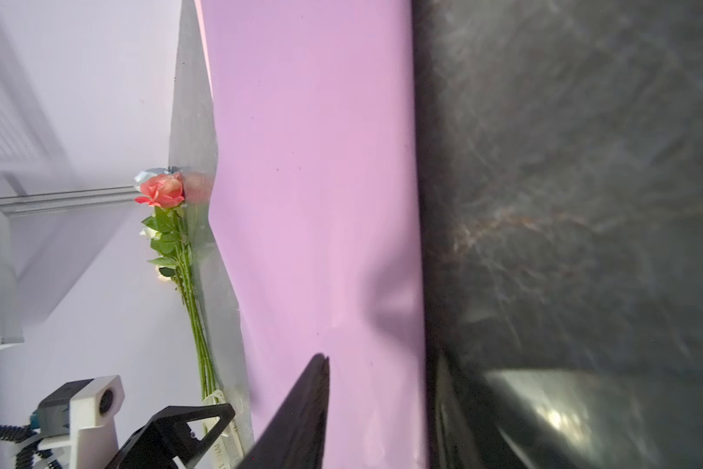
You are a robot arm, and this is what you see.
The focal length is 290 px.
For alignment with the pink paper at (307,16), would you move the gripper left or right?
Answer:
left
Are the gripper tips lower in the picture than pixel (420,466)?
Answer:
no
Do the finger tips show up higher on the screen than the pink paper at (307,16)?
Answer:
no
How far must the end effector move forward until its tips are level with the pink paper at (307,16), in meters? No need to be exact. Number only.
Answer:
0.06
